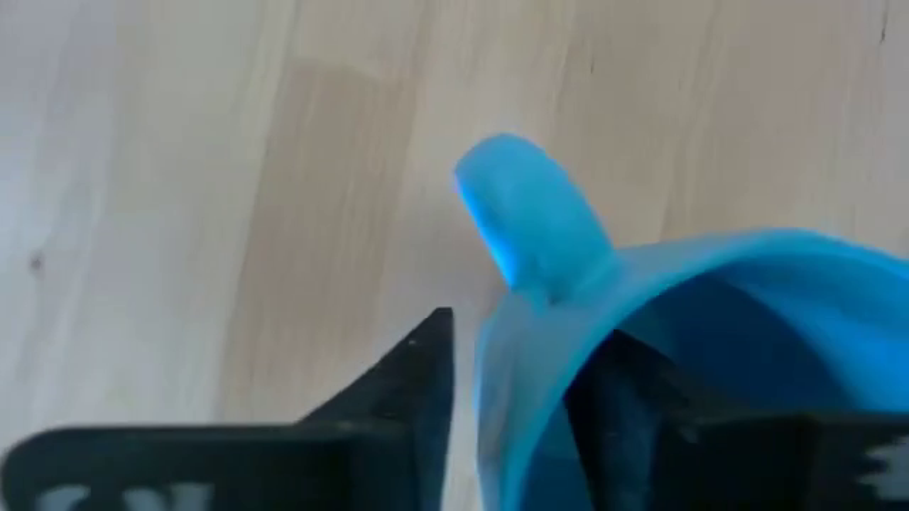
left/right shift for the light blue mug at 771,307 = Right by 6.3 cm
